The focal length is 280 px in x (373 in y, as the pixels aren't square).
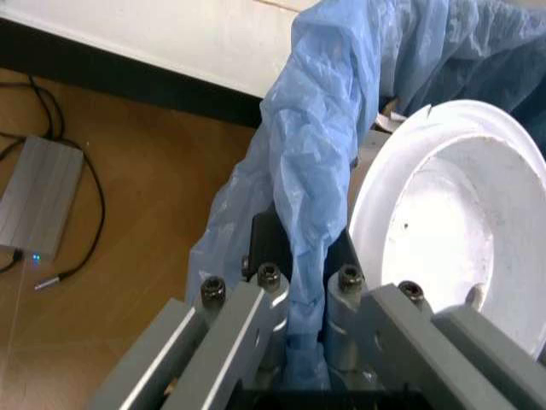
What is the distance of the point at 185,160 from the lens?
40.41 inches

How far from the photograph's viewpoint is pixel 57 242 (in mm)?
729

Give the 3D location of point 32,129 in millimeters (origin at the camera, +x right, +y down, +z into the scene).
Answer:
(-711, -172, 819)

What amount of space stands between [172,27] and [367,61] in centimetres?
11.2

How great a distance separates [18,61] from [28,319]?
2.446 feet

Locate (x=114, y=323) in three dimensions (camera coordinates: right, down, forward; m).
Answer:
(-0.427, 0.241, 0.753)

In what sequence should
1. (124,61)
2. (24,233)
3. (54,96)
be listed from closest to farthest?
(124,61)
(24,233)
(54,96)

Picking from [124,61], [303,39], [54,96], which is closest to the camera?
[303,39]

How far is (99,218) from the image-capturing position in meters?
0.823

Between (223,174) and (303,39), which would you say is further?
(223,174)

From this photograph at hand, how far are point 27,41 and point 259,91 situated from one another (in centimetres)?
12.3

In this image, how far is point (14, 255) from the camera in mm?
696

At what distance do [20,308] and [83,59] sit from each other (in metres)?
0.774

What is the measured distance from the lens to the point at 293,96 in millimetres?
117

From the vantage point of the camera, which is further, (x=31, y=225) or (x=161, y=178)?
(x=161, y=178)

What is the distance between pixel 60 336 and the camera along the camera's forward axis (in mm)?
689

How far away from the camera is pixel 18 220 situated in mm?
696

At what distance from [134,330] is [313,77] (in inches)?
32.11

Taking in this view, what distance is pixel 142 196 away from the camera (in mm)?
906

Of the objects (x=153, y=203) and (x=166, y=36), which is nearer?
(x=166, y=36)

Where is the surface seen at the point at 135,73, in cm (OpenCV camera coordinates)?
(-7.9, -5.8, 16.0)

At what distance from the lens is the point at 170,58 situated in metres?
0.157

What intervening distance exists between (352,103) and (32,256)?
0.898 metres
